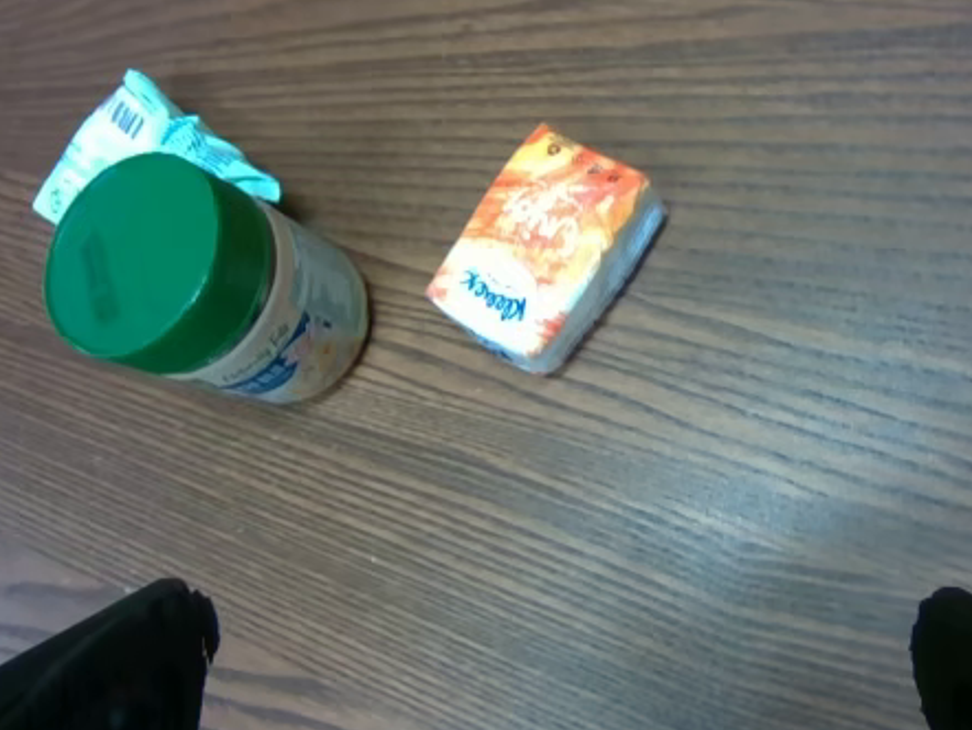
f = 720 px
To point right at the jar at column 203, row 295, I need to shift eleven centimetres left and zero centimetres up.
The camera is separated from the jar at column 203, row 295 by twenty centimetres.
